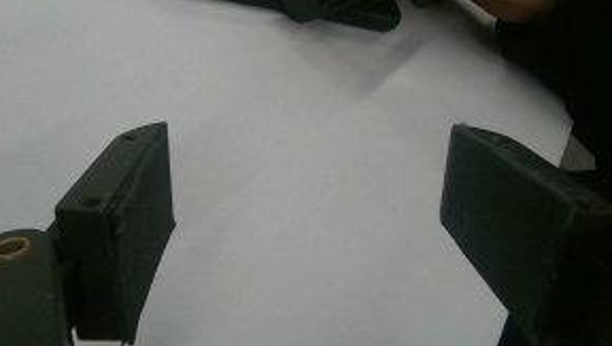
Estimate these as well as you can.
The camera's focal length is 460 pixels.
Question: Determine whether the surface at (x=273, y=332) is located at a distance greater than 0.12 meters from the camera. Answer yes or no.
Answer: yes

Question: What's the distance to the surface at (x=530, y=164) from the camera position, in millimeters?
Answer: approx. 89 millimeters

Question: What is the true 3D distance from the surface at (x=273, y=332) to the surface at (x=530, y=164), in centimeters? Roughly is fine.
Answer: approx. 11 centimeters

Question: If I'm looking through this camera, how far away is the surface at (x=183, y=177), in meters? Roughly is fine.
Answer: approx. 0.17 meters

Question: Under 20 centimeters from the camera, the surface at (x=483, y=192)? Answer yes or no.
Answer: yes

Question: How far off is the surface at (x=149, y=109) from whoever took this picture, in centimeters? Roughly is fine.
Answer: approx. 18 centimeters

